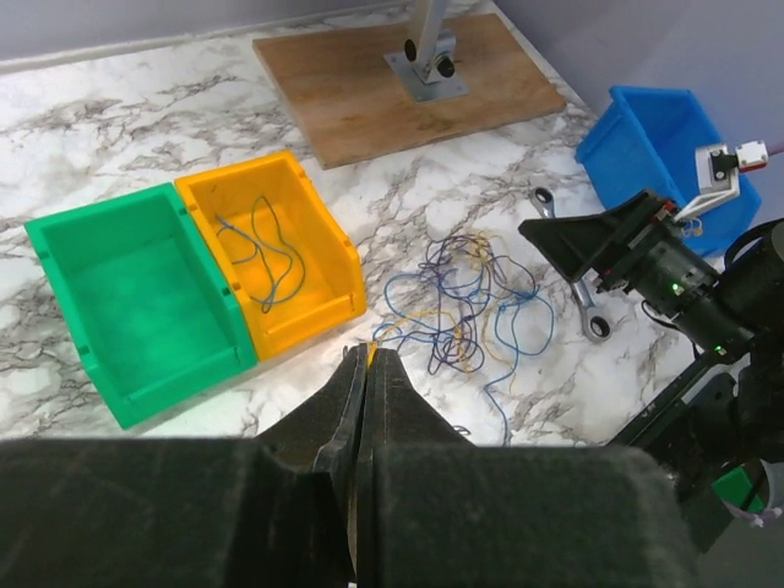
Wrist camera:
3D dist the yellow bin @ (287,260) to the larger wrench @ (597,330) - 0.386m
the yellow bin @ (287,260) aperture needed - 0.116m
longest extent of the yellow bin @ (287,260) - 0.181m
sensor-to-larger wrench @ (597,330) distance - 0.598m
